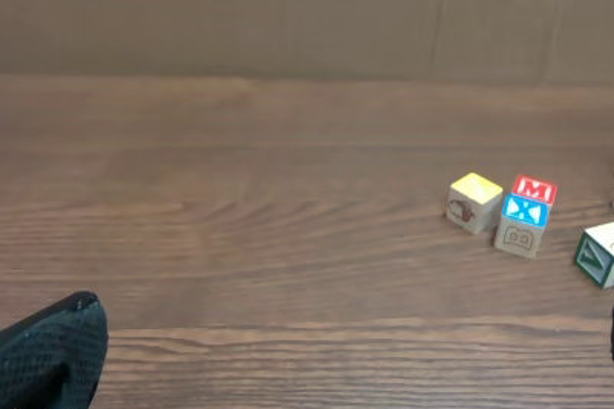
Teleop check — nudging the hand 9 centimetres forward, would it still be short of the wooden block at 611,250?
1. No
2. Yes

2. Yes

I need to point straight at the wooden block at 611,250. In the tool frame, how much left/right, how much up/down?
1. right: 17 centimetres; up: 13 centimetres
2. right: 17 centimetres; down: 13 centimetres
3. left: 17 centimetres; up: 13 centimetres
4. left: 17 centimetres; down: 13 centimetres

2. right: 17 centimetres; down: 13 centimetres

